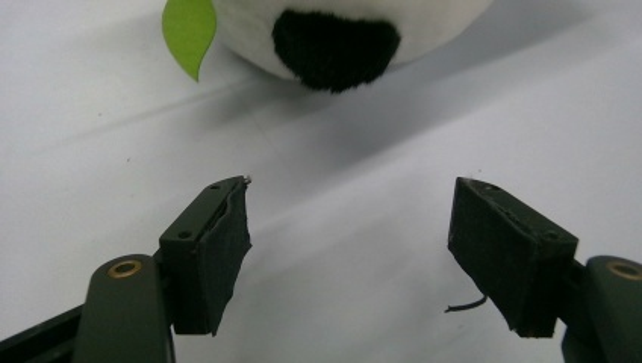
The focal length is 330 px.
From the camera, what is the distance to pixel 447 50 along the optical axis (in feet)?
0.563

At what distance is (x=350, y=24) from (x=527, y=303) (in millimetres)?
86

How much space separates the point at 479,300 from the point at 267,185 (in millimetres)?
88

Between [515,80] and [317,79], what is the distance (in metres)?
0.118

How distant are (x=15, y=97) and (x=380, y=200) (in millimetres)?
164

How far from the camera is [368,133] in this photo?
145 millimetres

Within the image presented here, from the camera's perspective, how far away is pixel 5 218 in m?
0.118

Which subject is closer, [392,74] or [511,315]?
[511,315]

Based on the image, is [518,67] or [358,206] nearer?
[358,206]

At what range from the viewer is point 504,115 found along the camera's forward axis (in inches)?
6.01

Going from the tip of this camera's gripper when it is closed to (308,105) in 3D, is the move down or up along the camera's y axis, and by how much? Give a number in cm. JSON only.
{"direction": "up", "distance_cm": 4.3}

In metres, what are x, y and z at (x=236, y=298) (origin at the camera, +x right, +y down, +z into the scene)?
(-0.029, 0.040, 0.111)

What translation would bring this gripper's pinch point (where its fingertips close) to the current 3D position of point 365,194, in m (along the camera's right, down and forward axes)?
(0.008, -0.002, 0.018)

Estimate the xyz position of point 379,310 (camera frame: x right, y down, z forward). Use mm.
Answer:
(20, 44, 111)

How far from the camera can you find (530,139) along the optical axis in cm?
14.7

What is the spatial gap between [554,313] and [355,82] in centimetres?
7.8

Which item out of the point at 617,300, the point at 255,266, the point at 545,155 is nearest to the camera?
the point at 617,300

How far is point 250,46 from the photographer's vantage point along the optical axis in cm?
12.3

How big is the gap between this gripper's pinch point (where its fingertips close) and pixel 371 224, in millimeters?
17

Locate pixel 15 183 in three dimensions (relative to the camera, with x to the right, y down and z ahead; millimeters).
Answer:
(-116, 1, 124)

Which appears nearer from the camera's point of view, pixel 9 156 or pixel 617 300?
pixel 617 300

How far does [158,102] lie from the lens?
0.482 feet

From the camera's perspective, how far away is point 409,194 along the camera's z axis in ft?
0.432

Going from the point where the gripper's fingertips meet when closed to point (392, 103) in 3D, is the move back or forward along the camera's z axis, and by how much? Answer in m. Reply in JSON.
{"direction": "forward", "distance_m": 0.040}

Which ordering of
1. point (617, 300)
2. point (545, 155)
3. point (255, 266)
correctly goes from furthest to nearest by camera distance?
point (545, 155)
point (255, 266)
point (617, 300)

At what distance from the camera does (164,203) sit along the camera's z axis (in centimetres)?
12.5

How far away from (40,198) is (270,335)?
0.329 feet
